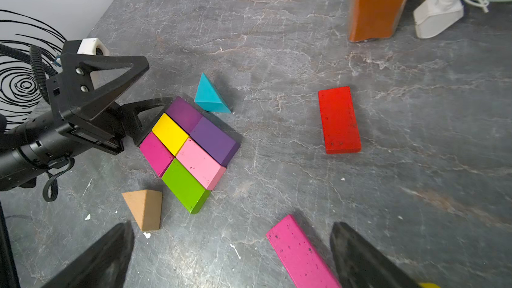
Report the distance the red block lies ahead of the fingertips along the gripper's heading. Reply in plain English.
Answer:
About 12.4 cm along the axis.
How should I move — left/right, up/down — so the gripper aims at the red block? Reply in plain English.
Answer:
You'd go 10.2 cm to the right and 0.3 cm up.
